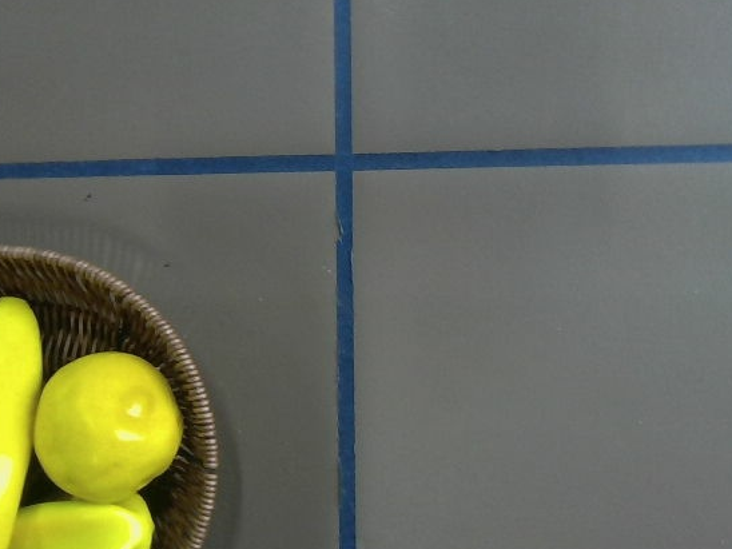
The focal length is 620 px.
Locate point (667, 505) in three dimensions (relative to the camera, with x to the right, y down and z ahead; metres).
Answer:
(0.175, 0.135, 0.353)

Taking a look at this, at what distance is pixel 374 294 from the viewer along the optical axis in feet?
1.211

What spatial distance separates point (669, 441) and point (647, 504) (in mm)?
39

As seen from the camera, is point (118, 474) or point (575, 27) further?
point (575, 27)

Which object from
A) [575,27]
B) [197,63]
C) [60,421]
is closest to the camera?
[60,421]

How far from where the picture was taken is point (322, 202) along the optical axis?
371mm

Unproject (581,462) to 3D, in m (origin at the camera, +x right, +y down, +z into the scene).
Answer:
(0.127, 0.111, 0.358)

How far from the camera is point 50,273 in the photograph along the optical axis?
1.157 ft

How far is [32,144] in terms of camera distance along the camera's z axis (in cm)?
39.0

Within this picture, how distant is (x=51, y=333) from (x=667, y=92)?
391mm

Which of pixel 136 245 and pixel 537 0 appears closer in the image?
pixel 537 0

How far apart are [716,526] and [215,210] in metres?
0.349

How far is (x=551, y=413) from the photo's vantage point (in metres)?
0.359

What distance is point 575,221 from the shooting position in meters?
0.355

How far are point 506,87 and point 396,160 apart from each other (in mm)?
77

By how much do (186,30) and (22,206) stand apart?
150mm

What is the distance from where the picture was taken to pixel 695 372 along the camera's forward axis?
35.0 centimetres

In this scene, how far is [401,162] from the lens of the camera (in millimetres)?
366

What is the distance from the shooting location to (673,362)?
0.351m

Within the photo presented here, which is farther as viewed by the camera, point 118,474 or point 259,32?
point 259,32

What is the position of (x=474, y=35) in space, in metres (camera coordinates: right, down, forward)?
(0.064, -0.140, 0.360)

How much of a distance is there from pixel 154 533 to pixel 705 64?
1.361ft

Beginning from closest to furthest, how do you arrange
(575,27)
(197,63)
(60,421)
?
(60,421) → (575,27) → (197,63)
